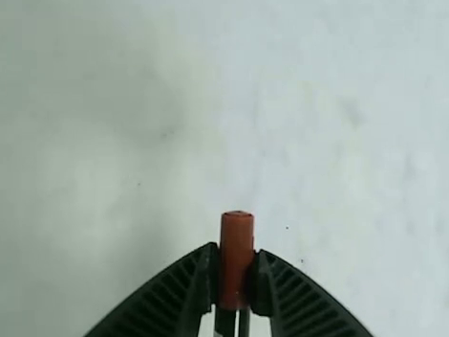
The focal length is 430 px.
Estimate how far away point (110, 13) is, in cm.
15.4
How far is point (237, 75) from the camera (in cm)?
16.0
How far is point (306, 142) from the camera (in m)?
0.168
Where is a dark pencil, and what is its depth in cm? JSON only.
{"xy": [236, 246], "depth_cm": 13.2}
